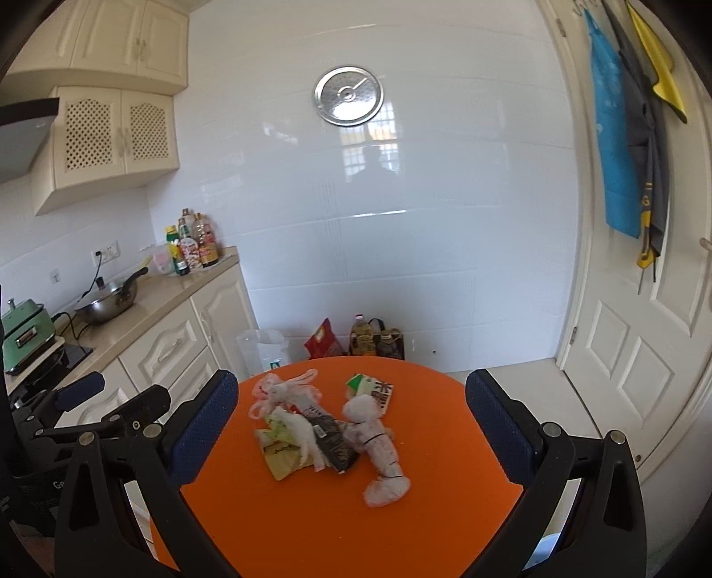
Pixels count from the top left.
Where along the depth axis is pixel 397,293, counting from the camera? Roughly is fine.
Approx. 131 cm
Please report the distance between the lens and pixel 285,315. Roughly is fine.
Approx. 145 cm
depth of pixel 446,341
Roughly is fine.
Approx. 138 cm
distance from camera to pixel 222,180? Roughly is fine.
Approx. 118 cm
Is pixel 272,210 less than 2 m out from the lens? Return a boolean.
True
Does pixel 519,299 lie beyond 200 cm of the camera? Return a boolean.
False
